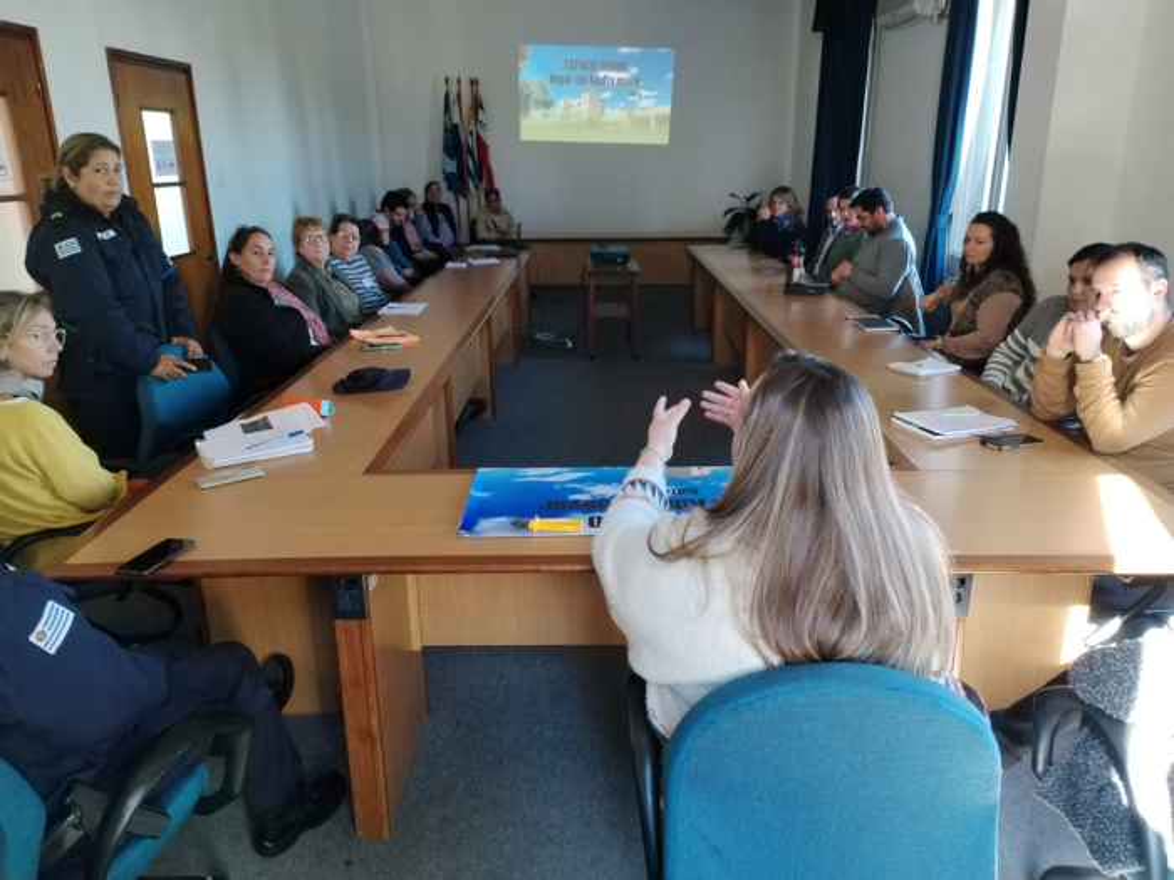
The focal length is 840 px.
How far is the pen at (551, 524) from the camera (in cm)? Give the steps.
Edge pixels: (511, 523), (583, 526)
Real span across the view ~ 14.0 cm
Apparent span = sqrt((583 - 511)**2 + (526 - 523)**2) = 72 px
Depth = focal length * real span / apparent span = 840 * 14.0 / 72 = 163.3 cm
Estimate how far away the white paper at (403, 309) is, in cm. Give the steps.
Edge pixels: (380, 309), (424, 308)
Real span across the view ~ 21.7 cm
Apparent span = sqrt((424 - 380)**2 + (309 - 308)**2) = 44 px
Depth = focal length * real span / apparent span = 840 * 21.7 / 44 = 414.3 cm
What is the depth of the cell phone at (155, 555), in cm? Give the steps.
Edge pixels: (123, 575), (186, 539)
Real span across the view ~ 13.1 cm
Apparent span = sqrt((186 - 123)**2 + (575 - 539)**2) = 73 px
Depth = focal length * real span / apparent span = 840 * 13.1 / 73 = 150.7 cm
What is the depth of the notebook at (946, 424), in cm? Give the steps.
Edge pixels: (892, 417), (1015, 426)
Real span across the view ~ 32.5 cm
Apparent span = sqrt((1015 - 892)**2 + (426 - 417)**2) = 123 px
Depth = focal length * real span / apparent span = 840 * 32.5 / 123 = 222.0 cm
